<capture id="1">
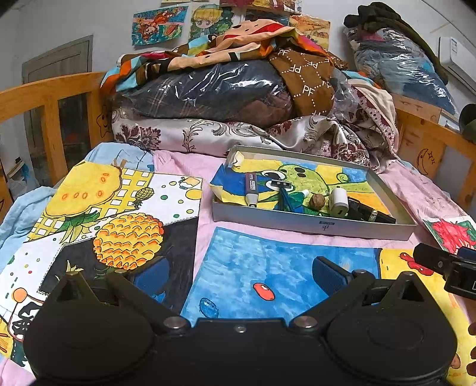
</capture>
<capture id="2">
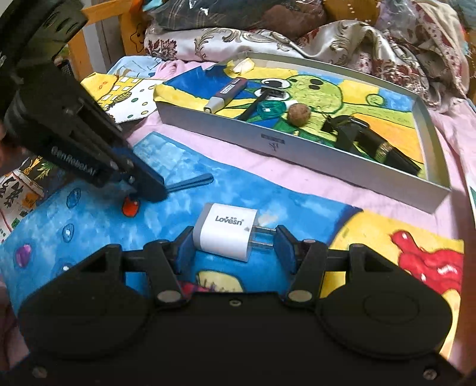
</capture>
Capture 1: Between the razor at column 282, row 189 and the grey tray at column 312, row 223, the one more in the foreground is the grey tray.
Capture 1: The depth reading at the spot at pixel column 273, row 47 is 54 centimetres.
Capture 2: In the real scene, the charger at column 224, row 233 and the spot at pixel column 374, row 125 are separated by 28 centimetres, point to point.
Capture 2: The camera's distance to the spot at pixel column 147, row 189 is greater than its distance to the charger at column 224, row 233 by 5 centimetres.
